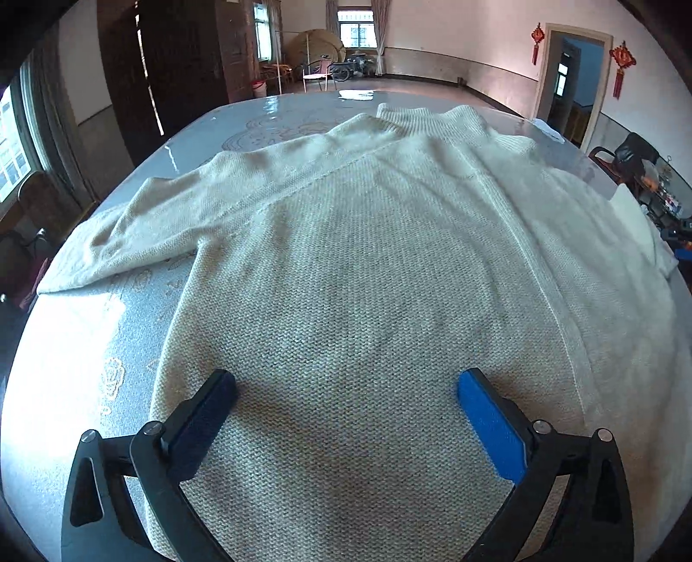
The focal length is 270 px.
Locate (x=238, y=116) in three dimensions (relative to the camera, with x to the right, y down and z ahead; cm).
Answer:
(-22.9, -37.7, 44.4)

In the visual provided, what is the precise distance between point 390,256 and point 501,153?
0.263m

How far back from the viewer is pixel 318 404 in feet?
0.368

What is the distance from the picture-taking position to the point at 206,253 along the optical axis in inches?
6.60

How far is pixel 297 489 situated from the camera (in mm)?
89

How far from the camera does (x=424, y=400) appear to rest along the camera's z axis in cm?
11.2

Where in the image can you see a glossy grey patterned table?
[86, 346]

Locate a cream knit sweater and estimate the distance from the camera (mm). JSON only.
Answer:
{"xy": [367, 268], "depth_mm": 159}

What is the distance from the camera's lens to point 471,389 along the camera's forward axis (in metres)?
0.100

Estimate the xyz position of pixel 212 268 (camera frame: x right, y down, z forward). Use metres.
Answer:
(-0.088, -0.016, 0.159)

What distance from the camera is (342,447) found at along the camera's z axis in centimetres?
10.1

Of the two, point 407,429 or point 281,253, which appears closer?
point 407,429

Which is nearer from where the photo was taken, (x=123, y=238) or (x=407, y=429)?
(x=407, y=429)

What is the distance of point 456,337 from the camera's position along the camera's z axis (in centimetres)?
13.0

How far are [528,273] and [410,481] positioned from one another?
153 mm

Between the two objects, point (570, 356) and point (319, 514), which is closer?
point (319, 514)

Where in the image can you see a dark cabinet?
(173,65)

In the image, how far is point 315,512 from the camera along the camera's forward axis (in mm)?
82

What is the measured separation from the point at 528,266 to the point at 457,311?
8.0 centimetres

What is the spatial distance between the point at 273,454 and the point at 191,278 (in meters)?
0.120
